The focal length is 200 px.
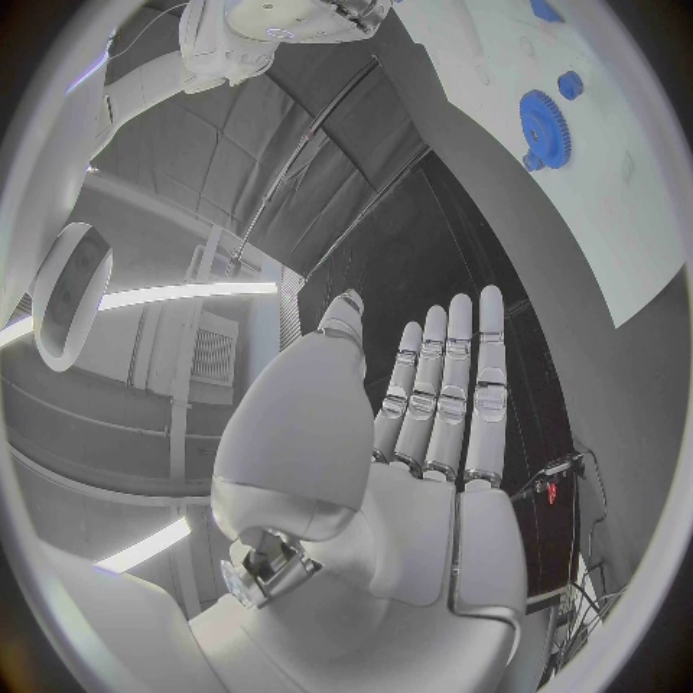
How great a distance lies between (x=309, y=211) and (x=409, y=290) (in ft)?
2.521

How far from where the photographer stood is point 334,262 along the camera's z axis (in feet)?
3.852

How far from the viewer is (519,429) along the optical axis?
20.39 inches

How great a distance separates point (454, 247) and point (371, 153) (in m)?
0.646

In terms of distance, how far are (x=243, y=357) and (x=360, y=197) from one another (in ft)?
5.410

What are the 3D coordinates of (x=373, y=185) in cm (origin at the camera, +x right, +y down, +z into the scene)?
(13.7, -78.6, 101.8)

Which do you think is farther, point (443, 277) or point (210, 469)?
point (210, 469)

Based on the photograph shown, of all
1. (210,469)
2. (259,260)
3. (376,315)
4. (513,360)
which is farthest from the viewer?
(259,260)

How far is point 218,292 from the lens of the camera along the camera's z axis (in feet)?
4.341

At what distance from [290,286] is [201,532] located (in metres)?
1.903

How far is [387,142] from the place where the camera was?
2.734ft

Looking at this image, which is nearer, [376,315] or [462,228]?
[462,228]

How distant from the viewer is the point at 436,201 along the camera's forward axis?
0.745 meters

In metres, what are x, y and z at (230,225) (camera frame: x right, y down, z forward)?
(-0.786, -0.650, 1.052)

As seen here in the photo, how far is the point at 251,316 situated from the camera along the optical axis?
2.070 meters

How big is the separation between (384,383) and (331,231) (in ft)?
2.902

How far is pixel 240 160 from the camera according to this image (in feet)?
2.590

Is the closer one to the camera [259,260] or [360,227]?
[360,227]

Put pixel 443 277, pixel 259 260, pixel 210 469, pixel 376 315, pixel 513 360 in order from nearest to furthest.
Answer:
pixel 513 360, pixel 443 277, pixel 376 315, pixel 210 469, pixel 259 260

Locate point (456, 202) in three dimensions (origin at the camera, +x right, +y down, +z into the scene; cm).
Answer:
(45.7, -50.4, 68.1)

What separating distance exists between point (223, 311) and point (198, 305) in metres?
0.298

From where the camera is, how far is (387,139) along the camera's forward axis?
82.3 cm

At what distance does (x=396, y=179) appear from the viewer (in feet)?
3.022
